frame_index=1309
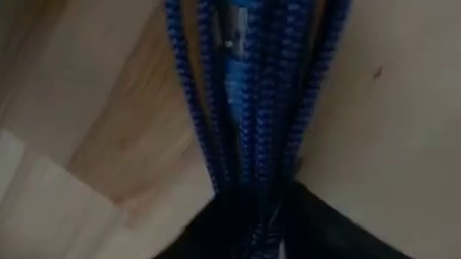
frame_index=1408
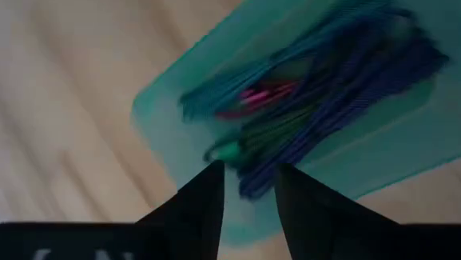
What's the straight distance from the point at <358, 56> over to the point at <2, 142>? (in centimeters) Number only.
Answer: 41.5
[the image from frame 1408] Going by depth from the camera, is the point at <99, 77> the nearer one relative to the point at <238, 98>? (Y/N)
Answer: N.
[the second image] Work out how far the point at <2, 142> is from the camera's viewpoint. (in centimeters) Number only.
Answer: 32.6
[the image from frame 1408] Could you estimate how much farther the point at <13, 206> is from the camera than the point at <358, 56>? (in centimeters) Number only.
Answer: 16.6
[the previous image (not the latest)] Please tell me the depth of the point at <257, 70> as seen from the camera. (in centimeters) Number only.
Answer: 8.5
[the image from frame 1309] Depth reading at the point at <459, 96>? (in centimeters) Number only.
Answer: 8.8
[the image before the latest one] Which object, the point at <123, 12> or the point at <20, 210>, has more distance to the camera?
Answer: point at <20, 210>
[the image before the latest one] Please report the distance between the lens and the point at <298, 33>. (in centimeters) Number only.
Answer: 8.0
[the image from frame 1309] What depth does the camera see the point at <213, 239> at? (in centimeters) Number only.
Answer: 7.1
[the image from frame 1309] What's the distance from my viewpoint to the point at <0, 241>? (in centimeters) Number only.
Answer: 12.1
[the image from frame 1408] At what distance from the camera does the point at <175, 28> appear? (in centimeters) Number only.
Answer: 22.6
